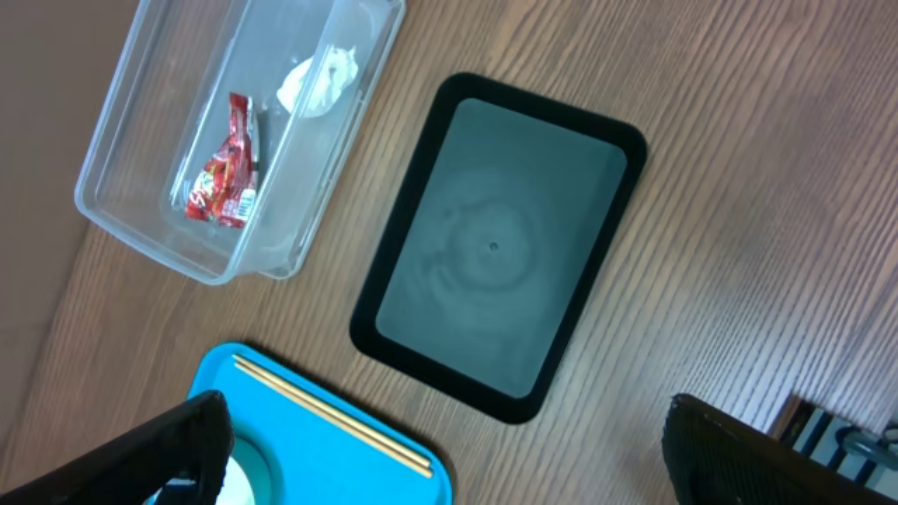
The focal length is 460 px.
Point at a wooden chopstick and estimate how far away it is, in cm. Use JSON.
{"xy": [338, 418], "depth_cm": 46.2}
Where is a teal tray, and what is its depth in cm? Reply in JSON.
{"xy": [329, 469], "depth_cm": 47.1}
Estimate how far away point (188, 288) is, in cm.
51.3
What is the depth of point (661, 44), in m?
0.395
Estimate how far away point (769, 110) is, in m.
0.376
